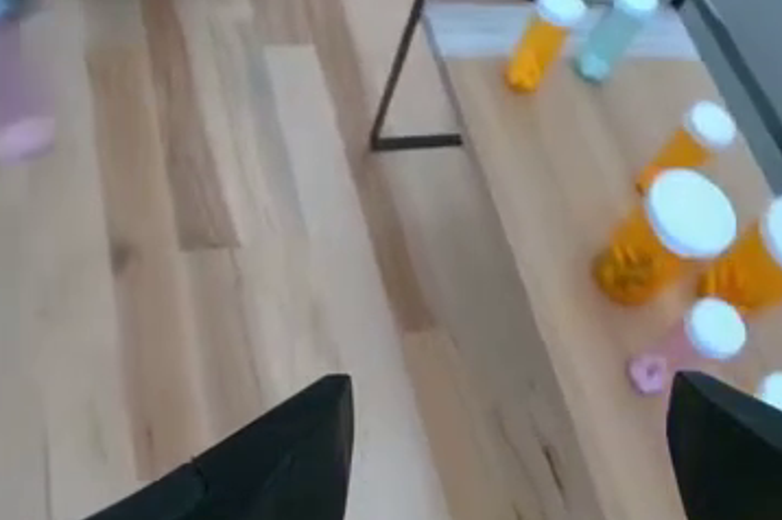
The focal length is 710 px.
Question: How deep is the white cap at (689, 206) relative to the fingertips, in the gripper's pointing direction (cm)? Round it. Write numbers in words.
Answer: twenty-three centimetres

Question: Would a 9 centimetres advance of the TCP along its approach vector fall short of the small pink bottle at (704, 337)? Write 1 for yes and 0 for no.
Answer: 1

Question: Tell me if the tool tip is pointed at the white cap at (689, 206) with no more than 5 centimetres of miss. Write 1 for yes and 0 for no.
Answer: 0

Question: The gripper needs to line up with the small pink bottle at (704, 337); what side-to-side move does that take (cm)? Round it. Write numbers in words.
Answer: right by ten centimetres

